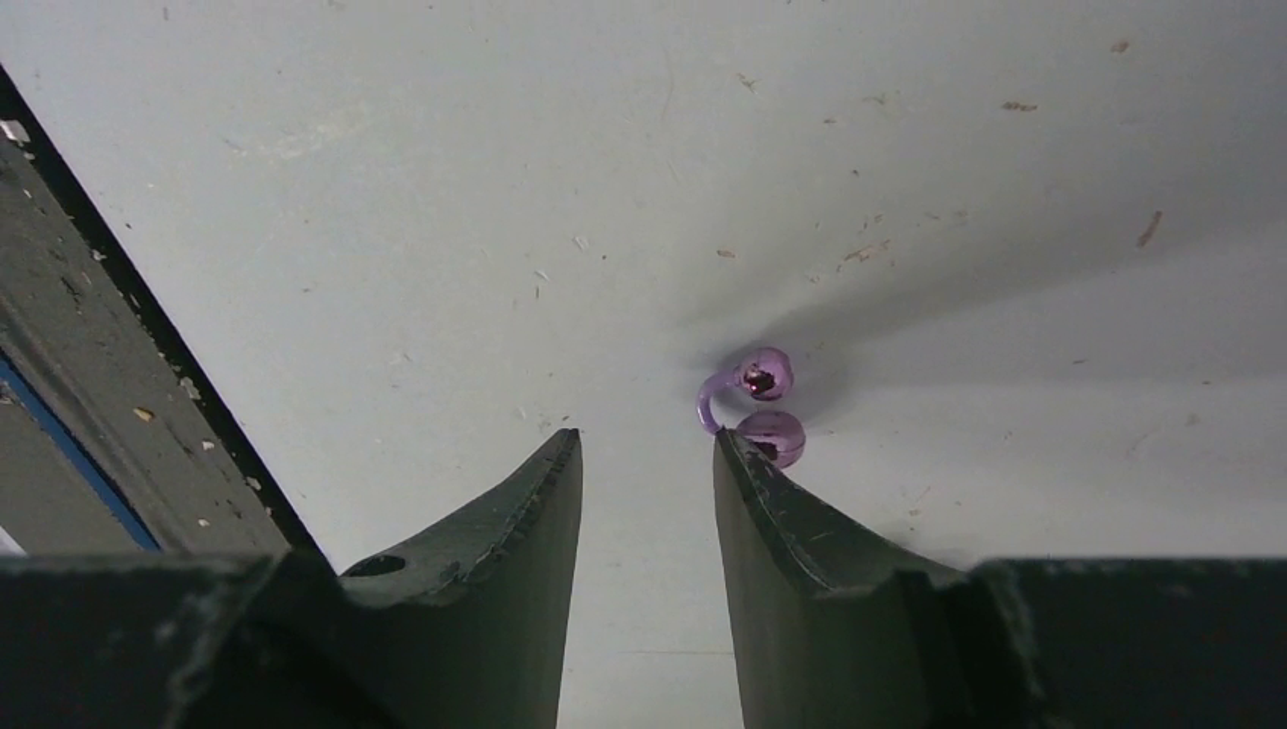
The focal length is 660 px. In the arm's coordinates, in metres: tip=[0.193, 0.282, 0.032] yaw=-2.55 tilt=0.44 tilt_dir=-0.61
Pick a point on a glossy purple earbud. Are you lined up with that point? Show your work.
Glossy purple earbud: pixel (762, 375)
Where the gripper would land: (660, 396)
Offset right in the image ≈ 0.025 m
Offset up in the image ≈ 0.010 m
Image right, in the arm's axes = (cos(yaw), sin(yaw)) = (cos(-2.55), sin(-2.55)) = (-0.830, -0.558)
Image up, in the arm's axes = (-sin(yaw), cos(yaw)) = (0.558, -0.830)
Move = offset right × image right + offset up × image up = 0.025 × (-0.830, -0.558) + 0.010 × (0.558, -0.830) = (-0.015, -0.022) m
New position = tip + move = (0.193, 0.282) + (-0.015, -0.022) = (0.178, 0.260) m
Length of the move = √((-0.015)² + (-0.022)²) = 0.027 m
Lined up (within 0.02 m)? 0.027 ≥ 0.02, so no
